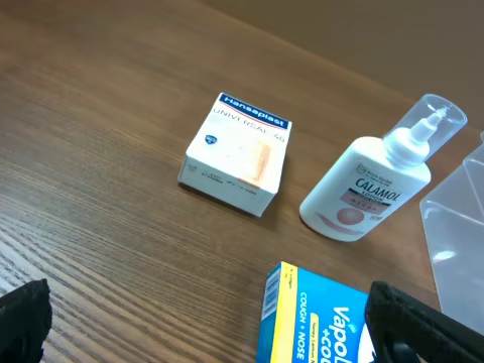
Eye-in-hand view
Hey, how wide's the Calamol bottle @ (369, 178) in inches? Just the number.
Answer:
2.4
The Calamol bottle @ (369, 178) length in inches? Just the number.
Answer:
5.6
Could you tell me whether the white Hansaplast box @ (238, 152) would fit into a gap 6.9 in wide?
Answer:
yes
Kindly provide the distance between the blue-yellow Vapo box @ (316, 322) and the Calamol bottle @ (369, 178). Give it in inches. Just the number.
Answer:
4.3
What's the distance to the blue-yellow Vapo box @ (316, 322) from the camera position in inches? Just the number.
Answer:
8.1
